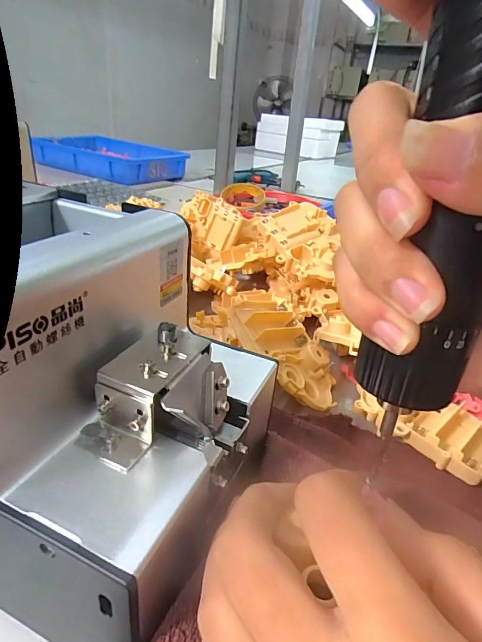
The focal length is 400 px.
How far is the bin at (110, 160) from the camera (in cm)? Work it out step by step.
Edges: (31, 143), (185, 173)
Actual size ≈ 44.5 cm
Apparent size = √((185 − 31)² + (173 − 143)²) = 157 px
Depth = focal length × actual size / apparent size = 400 × 44.5 / 157 = 113.4 cm
